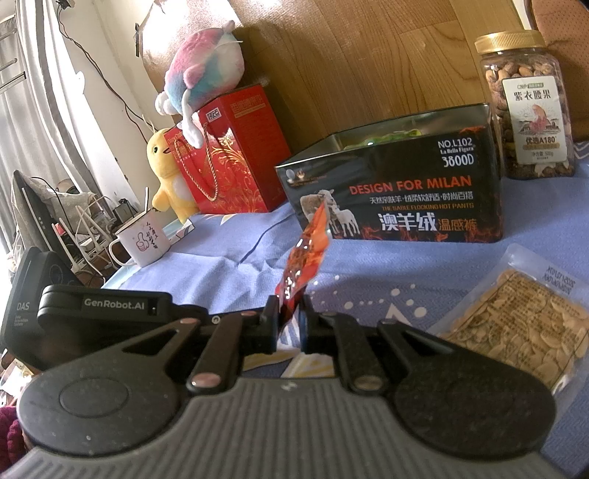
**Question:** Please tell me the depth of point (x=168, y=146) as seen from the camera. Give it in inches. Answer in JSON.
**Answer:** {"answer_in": 19.7}

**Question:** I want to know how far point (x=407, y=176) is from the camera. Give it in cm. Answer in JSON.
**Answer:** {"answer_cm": 18.0}

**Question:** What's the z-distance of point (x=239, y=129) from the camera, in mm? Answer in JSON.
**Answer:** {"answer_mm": 377}

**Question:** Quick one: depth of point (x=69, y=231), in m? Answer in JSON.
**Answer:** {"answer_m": 0.620}

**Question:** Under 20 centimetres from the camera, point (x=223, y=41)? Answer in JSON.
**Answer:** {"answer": false}

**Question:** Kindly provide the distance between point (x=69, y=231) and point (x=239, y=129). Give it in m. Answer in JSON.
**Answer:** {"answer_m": 0.636}

